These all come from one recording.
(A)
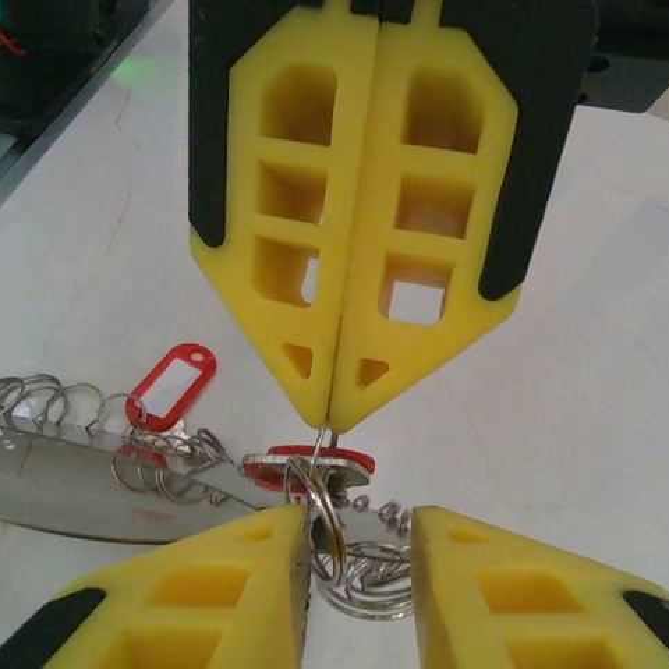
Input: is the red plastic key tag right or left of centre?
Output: left
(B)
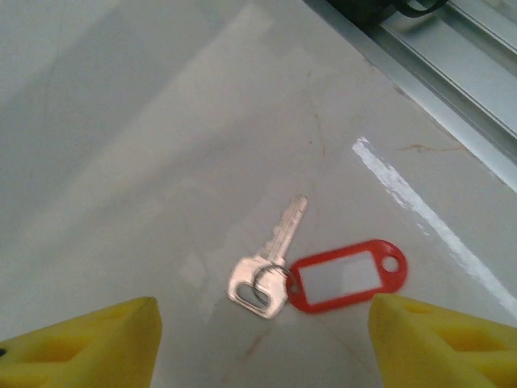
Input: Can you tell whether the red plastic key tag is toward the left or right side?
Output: right
